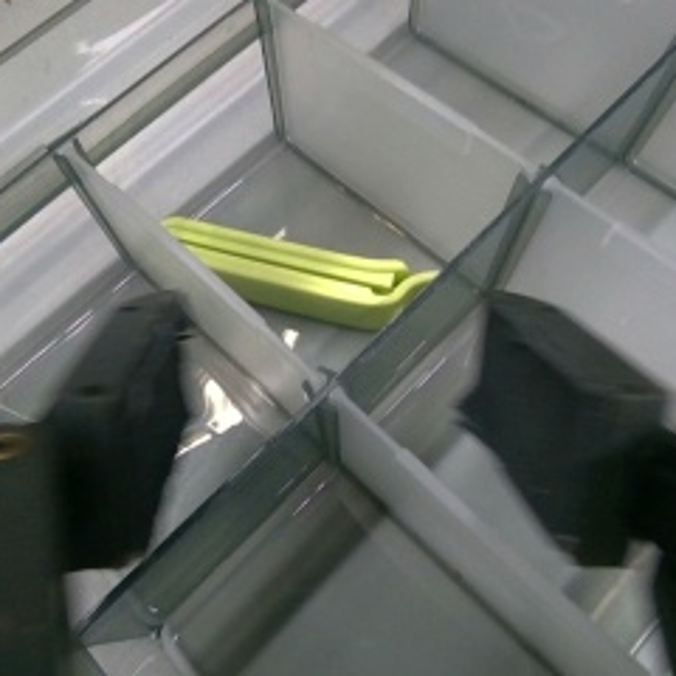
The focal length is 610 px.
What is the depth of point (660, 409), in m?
0.065
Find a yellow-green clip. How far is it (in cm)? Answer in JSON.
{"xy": [345, 288], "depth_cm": 12.2}
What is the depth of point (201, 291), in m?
0.104
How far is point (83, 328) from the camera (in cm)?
13.9
